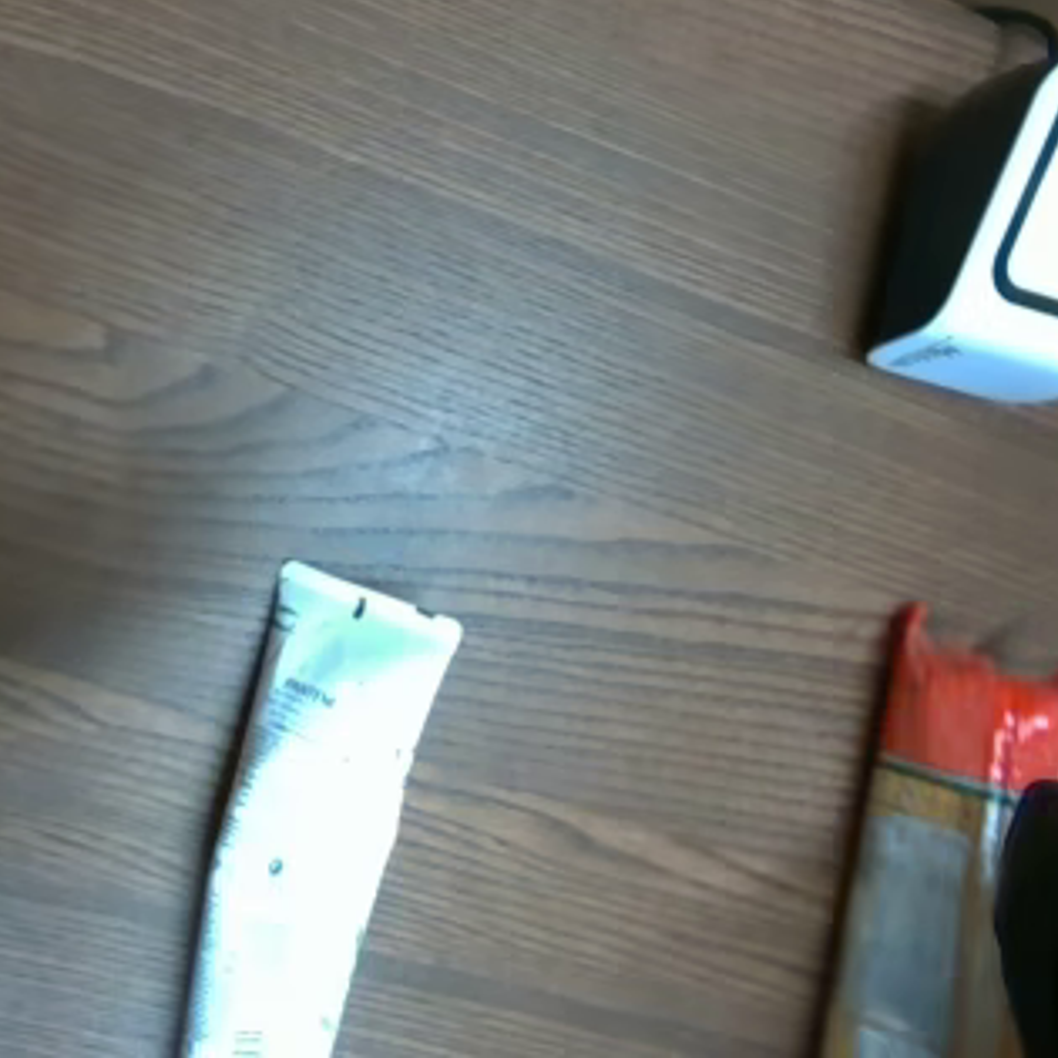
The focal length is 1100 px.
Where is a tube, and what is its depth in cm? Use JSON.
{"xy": [354, 659], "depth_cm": 39.1}
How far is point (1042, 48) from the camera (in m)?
0.47
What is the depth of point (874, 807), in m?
0.46
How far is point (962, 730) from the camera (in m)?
0.45
